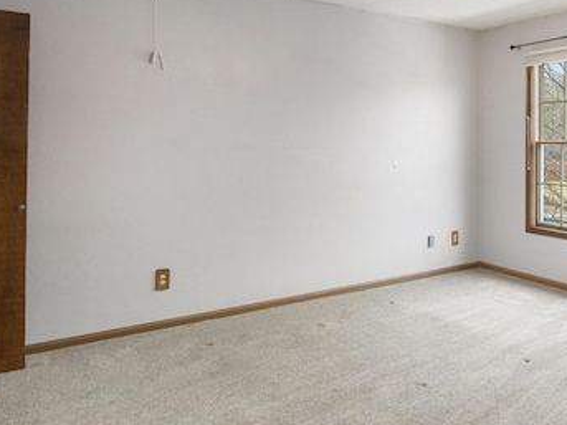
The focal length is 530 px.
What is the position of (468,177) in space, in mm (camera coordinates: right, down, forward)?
(1830, -340, 5004)

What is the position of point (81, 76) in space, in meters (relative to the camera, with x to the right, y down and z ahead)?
(-1.22, -0.85, 3.49)

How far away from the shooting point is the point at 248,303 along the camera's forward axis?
411 cm

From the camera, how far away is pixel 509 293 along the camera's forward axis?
13.8 ft

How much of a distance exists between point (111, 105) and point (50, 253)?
976 mm

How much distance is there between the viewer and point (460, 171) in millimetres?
4950

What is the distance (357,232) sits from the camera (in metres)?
4.50

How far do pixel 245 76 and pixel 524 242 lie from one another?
287 centimetres

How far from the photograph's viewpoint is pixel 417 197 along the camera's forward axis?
475 cm

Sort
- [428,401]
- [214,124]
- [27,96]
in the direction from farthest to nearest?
1. [214,124]
2. [27,96]
3. [428,401]

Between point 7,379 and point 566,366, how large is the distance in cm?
300

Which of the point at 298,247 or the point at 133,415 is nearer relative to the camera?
the point at 133,415

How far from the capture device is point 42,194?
136 inches

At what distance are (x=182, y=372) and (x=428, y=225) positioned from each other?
2.67m

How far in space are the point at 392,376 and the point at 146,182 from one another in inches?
79.6

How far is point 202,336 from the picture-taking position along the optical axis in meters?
3.64

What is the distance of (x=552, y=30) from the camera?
4.13 m

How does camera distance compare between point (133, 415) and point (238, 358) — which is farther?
point (238, 358)

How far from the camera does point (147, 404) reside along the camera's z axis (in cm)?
277

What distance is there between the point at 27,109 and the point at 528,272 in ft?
13.3

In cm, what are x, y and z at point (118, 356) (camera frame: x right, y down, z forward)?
(-93, 82, 339)

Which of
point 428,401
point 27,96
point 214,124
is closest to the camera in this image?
point 428,401

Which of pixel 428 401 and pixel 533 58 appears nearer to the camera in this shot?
pixel 428 401
